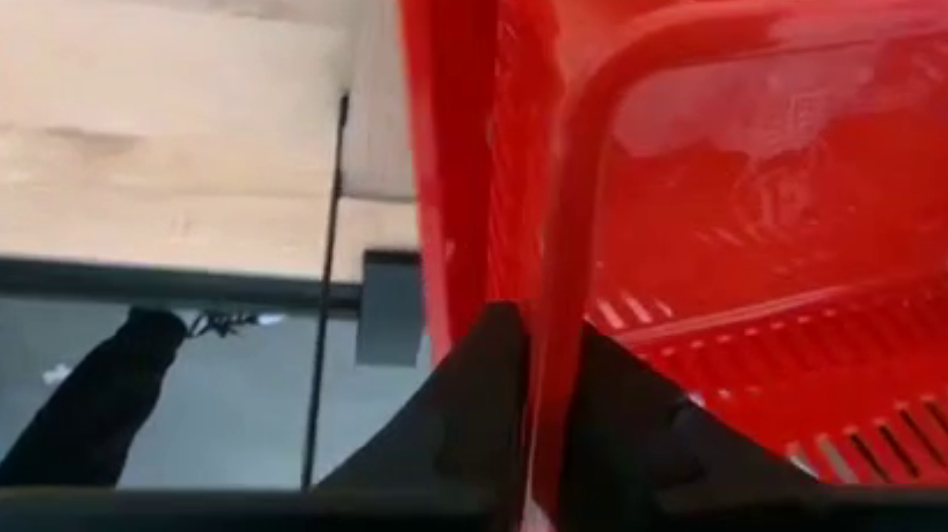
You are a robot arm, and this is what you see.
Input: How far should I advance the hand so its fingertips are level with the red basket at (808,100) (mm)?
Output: 90 mm
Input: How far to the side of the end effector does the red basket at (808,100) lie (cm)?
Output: 7.7 cm to the right
